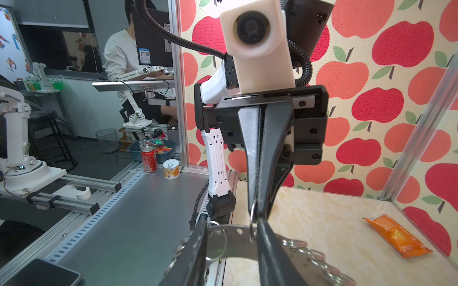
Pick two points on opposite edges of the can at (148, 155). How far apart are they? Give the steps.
True span ≈ 12.7 cm
Edge pixels: (147, 145), (151, 172)
Apparent span = sqrt((151 - 147)^2 + (172 - 145)^2) = 27 px
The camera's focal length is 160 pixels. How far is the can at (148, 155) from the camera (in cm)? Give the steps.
Depth = focal length * true span / apparent span = 160 * 12.7 / 27 = 75.3 cm
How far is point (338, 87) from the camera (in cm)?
64.3
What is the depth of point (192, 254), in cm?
6.7
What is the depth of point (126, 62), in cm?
132.5
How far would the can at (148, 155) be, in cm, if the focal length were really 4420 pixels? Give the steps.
Depth = focal length * true span / apparent span = 4420 * 12.7 / 27 = 2079.0 cm
